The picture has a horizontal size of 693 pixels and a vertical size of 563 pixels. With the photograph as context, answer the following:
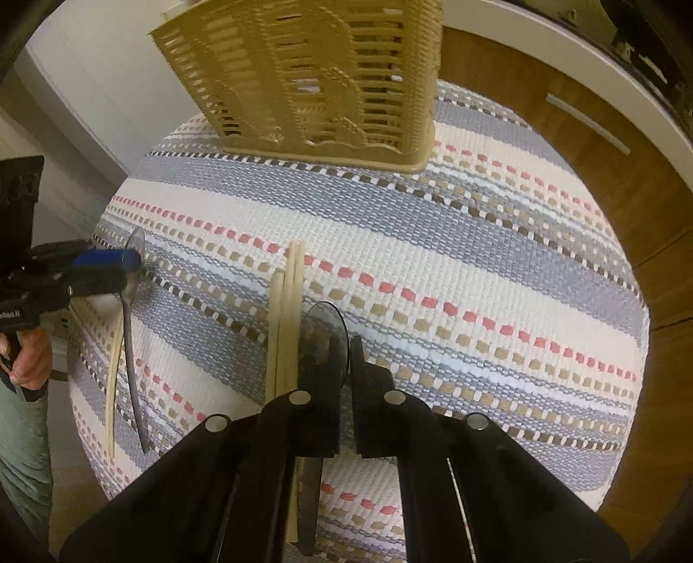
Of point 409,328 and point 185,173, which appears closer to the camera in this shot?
point 409,328

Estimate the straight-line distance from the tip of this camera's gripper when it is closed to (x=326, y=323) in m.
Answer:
0.029

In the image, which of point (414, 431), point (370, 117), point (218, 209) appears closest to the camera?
point (414, 431)

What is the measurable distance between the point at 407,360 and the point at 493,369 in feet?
0.170

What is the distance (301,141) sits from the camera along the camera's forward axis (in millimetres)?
173

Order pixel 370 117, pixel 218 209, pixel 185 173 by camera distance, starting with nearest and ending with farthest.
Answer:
pixel 370 117, pixel 218 209, pixel 185 173

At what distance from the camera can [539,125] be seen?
23.5 cm

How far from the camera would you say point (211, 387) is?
148mm

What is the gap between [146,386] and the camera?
153 mm

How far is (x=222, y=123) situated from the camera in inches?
6.95

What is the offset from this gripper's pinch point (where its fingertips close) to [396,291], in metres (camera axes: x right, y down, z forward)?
(0.028, -0.031, 0.023)

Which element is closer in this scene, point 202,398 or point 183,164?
point 202,398

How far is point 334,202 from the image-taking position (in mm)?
176

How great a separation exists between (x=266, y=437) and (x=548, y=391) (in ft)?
0.522

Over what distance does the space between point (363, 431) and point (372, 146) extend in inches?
6.44

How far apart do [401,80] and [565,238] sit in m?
0.155

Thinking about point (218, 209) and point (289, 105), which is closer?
point (289, 105)

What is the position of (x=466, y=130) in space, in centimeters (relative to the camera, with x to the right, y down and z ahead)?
(10.2, -12.9, 18.3)

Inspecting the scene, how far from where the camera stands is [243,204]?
18.8cm

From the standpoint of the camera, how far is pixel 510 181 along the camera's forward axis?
6.44 inches

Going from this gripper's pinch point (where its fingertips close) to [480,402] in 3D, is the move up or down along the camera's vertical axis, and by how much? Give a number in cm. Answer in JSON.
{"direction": "down", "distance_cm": 3.1}

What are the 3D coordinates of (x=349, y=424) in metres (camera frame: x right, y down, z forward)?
(0.002, 0.078, 0.133)

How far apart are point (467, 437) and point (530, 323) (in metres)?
0.107

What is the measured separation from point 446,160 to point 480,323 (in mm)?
121

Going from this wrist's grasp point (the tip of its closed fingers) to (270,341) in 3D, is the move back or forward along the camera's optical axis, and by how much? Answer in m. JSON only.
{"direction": "forward", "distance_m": 0.020}

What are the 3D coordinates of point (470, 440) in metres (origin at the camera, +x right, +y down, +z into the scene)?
(0.035, 0.045, 0.060)

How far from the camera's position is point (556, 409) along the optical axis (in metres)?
0.114
